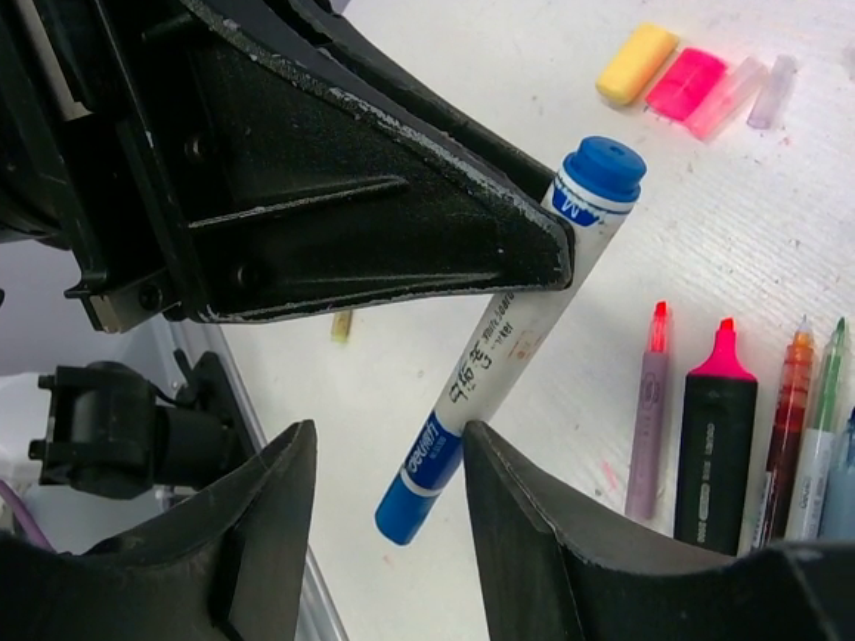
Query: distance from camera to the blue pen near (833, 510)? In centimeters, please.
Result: About 21.0 cm.
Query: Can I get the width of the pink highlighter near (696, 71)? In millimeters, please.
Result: I'd put it at 23 mm.
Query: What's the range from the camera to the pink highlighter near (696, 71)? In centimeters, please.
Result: Somewhere near 28.2 cm.
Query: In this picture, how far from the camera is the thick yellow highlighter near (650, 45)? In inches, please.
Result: Around 11.9 in.
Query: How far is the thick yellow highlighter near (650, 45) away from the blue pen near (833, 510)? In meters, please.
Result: Approximately 0.234 m.
